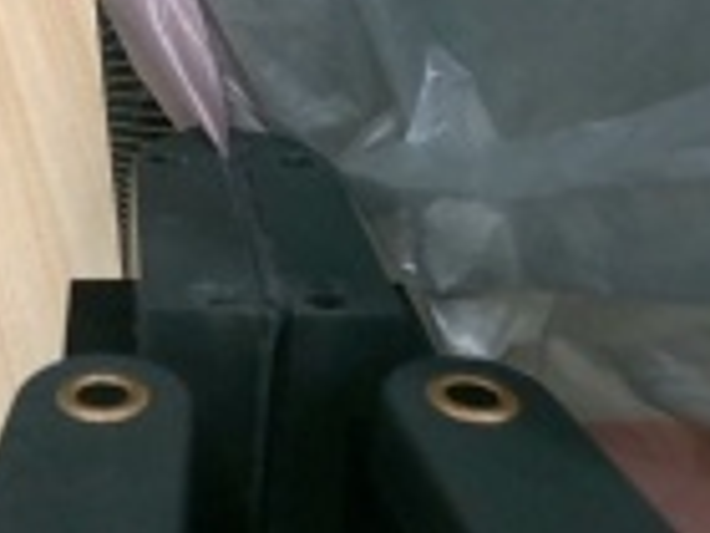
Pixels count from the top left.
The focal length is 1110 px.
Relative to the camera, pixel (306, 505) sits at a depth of 3.4 inches.
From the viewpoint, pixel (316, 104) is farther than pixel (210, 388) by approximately 1.6 inches.
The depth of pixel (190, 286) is 3.4 inches.
